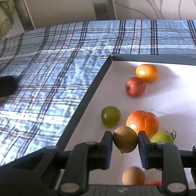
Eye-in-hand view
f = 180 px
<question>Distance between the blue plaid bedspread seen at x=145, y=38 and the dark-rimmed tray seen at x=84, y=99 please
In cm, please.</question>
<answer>roughly 26 cm</answer>
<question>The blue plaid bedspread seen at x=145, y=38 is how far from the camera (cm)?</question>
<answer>That's 44 cm.</answer>
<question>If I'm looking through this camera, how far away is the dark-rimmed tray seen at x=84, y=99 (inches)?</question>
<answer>Its depth is about 10 in.</answer>
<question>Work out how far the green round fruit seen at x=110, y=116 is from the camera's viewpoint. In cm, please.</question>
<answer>I'd say 24 cm.</answer>
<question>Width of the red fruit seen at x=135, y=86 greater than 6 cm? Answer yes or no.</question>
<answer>no</answer>
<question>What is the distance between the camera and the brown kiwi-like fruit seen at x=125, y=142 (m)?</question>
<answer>The depth is 0.13 m.</answer>
